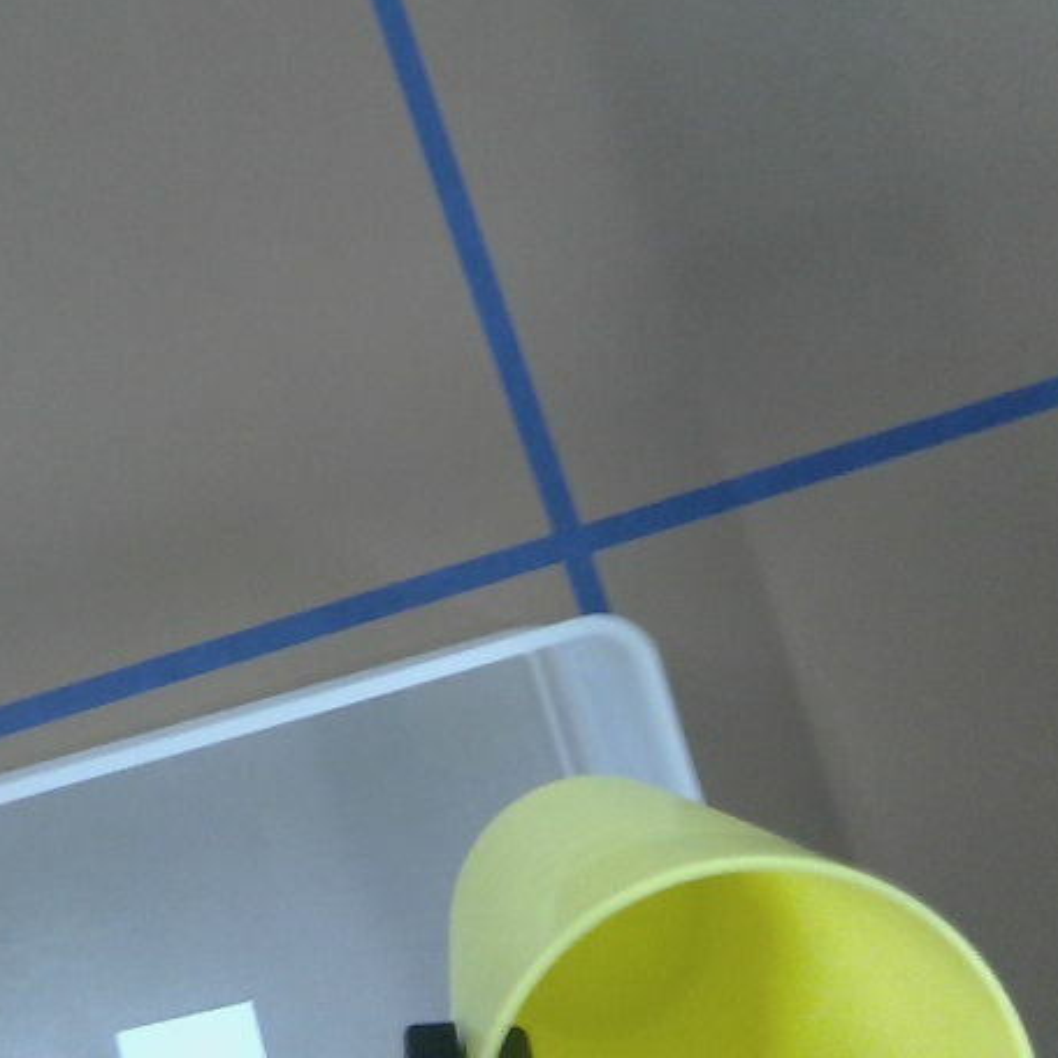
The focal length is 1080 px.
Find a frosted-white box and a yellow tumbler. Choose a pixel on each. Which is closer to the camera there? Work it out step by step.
Frosted-white box: at (110, 850), depth ≈ 35.1 cm
Yellow tumbler: at (738, 943), depth ≈ 22.3 cm
Compare the depths: 22.3 < 35.1
Answer: yellow tumbler
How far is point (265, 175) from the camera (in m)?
0.361
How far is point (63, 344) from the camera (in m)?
0.358
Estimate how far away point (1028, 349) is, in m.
0.364
